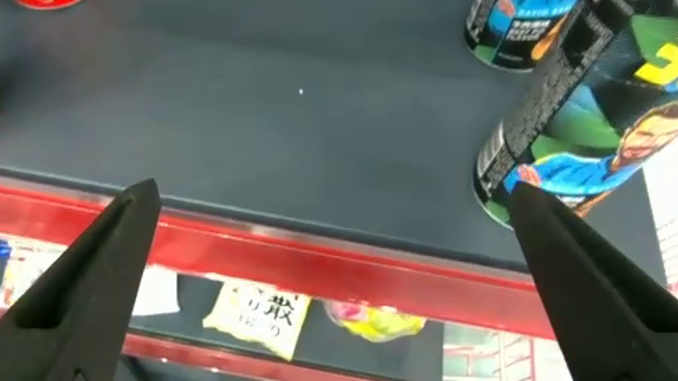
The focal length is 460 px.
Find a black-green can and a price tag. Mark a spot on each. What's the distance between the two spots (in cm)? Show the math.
Black-green can: at (606, 114), depth ≈ 17.6 cm
Price tag: at (257, 307), depth ≈ 64.2 cm
Offset across the image ≈ 24.4 cm
Depth offset = 64.2 - 17.6 = 46.6 cm
Distance = √(offset across the image² + depth offset²) = √(24.4² + 46.6²) = 52.6 cm
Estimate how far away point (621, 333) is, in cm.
8.1
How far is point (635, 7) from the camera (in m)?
0.148
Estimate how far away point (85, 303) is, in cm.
8.6
